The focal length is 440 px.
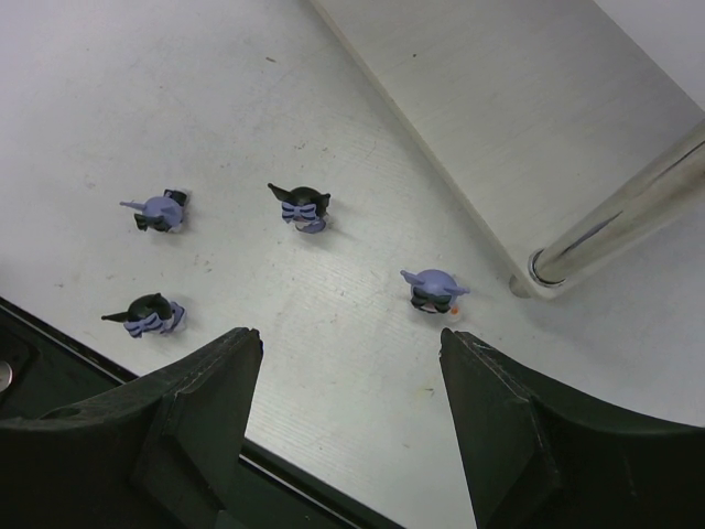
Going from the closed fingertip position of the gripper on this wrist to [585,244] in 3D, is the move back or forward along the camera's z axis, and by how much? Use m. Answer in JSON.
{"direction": "forward", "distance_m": 0.093}

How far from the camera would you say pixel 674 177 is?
0.530 feet

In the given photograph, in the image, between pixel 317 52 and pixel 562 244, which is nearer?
pixel 562 244

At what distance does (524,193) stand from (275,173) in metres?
0.234

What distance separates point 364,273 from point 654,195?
25.3cm

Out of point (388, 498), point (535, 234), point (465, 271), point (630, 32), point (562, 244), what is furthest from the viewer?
point (630, 32)

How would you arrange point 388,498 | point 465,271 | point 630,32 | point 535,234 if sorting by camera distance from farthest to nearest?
point 630,32
point 465,271
point 388,498
point 535,234

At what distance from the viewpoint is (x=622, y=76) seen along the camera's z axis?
35.2 centimetres

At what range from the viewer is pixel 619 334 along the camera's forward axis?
1.195ft

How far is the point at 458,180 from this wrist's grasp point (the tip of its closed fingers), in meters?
0.230

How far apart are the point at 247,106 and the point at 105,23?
21.8 centimetres

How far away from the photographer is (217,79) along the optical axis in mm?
468

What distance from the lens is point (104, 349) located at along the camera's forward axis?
40.5 cm

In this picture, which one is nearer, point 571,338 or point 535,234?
point 535,234

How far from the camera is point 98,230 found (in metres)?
0.436

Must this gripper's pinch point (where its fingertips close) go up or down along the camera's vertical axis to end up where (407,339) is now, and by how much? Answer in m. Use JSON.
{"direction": "down", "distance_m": 0.049}

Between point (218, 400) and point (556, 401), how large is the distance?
0.077 meters

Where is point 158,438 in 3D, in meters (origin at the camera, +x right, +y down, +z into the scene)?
(-0.034, 0.031, 0.075)

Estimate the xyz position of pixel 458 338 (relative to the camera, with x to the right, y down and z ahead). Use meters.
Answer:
(0.033, 0.023, 0.134)

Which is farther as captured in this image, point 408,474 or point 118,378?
point 118,378

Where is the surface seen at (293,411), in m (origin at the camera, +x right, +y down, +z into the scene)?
(-0.049, 0.129, 0.375)

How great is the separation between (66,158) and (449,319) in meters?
0.432

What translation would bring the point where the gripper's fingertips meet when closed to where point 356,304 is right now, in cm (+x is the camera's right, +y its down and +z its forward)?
(0.8, 1.9, 24.3)

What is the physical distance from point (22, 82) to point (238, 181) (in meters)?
0.298

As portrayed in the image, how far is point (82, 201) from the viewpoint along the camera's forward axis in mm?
447

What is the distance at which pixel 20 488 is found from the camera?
0.159 ft

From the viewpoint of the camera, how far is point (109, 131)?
465 millimetres
